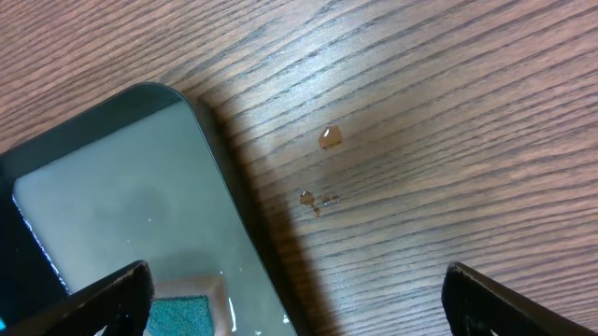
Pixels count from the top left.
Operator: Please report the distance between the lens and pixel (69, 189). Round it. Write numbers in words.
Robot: twenty-one centimetres
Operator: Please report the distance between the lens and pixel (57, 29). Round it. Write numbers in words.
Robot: nineteen centimetres
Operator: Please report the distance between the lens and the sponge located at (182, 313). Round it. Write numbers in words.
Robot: nineteen centimetres
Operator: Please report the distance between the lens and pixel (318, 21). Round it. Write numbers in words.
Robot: seventeen centimetres
